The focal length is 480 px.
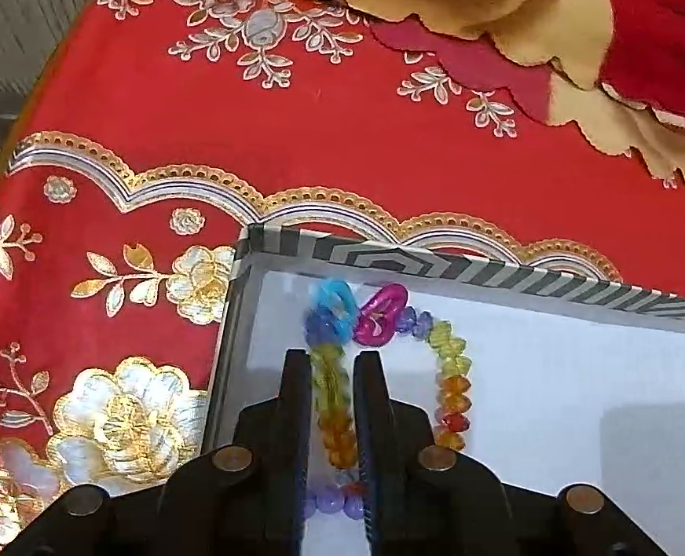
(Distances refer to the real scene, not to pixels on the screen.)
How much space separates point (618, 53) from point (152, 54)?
0.766 ft

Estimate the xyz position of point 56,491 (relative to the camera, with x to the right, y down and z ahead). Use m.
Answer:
(-0.096, 0.075, 0.132)

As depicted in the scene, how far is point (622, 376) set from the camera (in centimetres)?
17.3

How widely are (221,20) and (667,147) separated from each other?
0.795 feet

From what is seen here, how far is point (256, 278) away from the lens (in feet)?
0.512

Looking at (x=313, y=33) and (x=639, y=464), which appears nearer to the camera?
(x=639, y=464)

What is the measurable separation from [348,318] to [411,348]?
25 millimetres

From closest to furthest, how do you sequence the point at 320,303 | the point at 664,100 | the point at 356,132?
the point at 320,303 < the point at 356,132 < the point at 664,100

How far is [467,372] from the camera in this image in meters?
0.164

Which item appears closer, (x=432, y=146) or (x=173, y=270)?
(x=173, y=270)

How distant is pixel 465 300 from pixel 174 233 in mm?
107

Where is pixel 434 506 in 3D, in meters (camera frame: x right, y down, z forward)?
(0.016, 0.039, 0.075)

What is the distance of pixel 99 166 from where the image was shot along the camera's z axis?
0.165 m

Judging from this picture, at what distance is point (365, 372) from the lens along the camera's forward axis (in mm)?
112

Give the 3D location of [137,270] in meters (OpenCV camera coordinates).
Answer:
(-0.073, -0.002, 0.161)

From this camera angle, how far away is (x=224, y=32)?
19.7cm

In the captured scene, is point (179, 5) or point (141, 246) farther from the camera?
point (179, 5)

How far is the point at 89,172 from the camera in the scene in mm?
163

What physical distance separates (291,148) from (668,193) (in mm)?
194

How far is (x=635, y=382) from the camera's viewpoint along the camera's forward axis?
6.82 inches

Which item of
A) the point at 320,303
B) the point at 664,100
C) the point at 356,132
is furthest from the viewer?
the point at 664,100

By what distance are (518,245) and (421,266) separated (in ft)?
0.204

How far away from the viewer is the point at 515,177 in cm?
19.7
